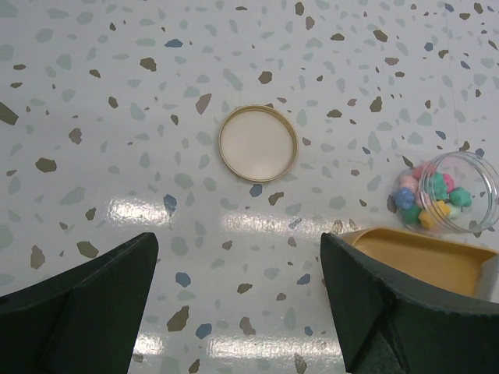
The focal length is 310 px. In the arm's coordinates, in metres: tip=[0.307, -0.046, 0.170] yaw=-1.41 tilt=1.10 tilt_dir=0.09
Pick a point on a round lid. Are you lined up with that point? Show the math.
Round lid: at (257, 140)
Spot straight below the gripper: (220, 253)
Gap right in the image ≈ 0.037 m
Gap up in the image ≈ 0.121 m
Image right, in the arm's axes = (cos(yaw), sin(yaw)) = (cos(-1.41), sin(-1.41)) = (0.160, -0.987)
Image up, in the arm's axes = (-sin(yaw), cos(yaw)) = (0.987, 0.160)
Move = gap right × image right + gap up × image up = 0.037 × (0.160, -0.987) + 0.121 × (0.987, 0.160) = (0.125, -0.017) m
Goal = tip + move = (0.307, -0.046) + (0.125, -0.017) = (0.432, -0.063) m
Distance to move = √(0.125² + (-0.017)²) = 0.126 m
Lined up (within 0.02 m)? 0.126 ≥ 0.02, so no
